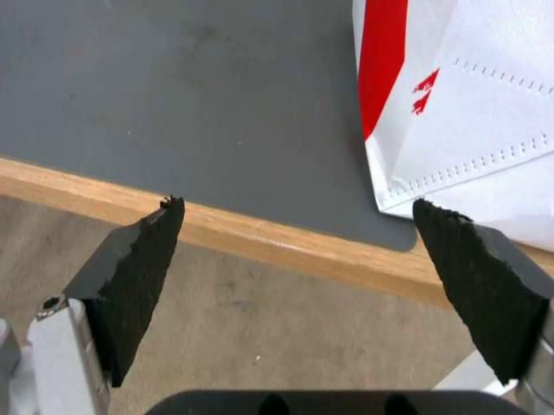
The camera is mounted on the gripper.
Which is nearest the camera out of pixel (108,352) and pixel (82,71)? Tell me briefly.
For pixel (108,352) versus pixel (82,71), closer to the camera is pixel (108,352).
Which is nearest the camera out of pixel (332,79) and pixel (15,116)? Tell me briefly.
For pixel (332,79) versus pixel (15,116), closer to the camera is pixel (15,116).
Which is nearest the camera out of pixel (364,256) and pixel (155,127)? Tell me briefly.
For pixel (364,256) versus pixel (155,127), closer to the camera is pixel (364,256).
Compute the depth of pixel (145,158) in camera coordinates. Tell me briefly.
The camera is separated from pixel (145,158) by 24.9 centimetres.
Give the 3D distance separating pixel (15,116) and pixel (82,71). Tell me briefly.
The straight-line distance between pixel (15,116) and pixel (82,71) is 7.0 centimetres.
